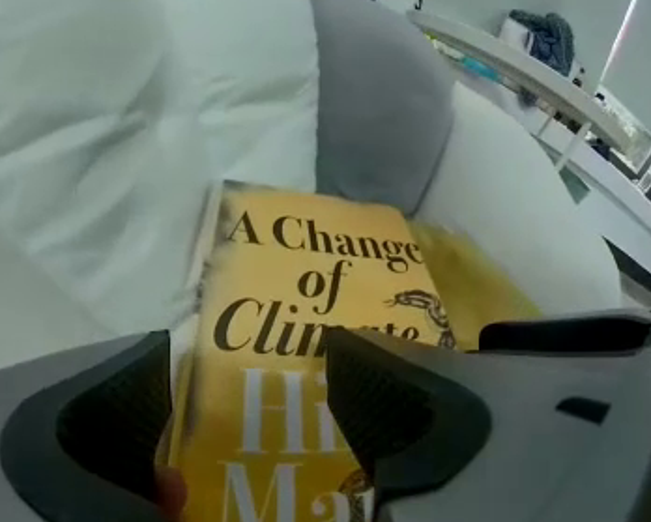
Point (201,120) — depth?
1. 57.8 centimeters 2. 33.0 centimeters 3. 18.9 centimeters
3
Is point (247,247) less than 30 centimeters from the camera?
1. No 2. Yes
2
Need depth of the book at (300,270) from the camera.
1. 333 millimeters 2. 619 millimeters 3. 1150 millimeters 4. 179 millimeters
4
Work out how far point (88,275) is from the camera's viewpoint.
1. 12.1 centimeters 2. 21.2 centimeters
1
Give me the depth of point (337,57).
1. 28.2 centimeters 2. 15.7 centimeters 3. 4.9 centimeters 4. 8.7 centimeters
1
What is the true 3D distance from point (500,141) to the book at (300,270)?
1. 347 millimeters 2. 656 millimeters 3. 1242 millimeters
1
